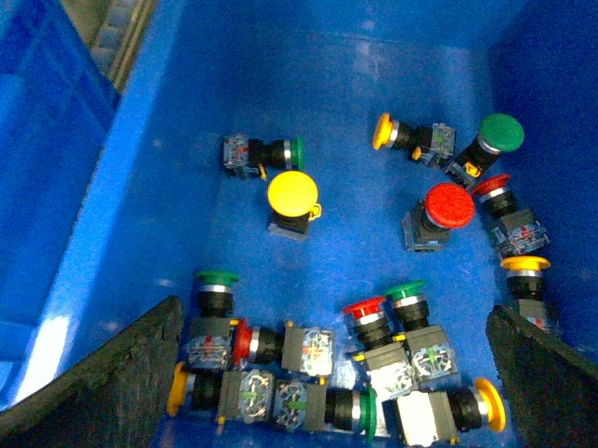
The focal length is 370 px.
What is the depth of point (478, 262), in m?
0.327
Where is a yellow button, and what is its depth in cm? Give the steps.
Position in the image: (291, 190)
Endpoints: (267, 194), (318, 194)
Size in pixels = 318 - 267 = 51 px
True size ≈ 3.9 cm
Depth = focal length * true size / size in pixels = 370 * 3.9 / 51 = 28.3 cm
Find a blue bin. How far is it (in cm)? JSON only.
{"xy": [268, 70], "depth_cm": 40.9}
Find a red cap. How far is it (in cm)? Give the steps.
Position in the image: (449, 204)
Endpoints: (425, 205), (474, 205)
Size in pixels = 474 - 425 = 49 px
True size ≈ 3.6 cm
Depth = focal length * true size / size in pixels = 370 * 3.6 / 49 = 27.2 cm
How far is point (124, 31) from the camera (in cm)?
49.8
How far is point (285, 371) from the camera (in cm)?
28.4
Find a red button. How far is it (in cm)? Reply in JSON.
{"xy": [497, 182], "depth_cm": 32.2}
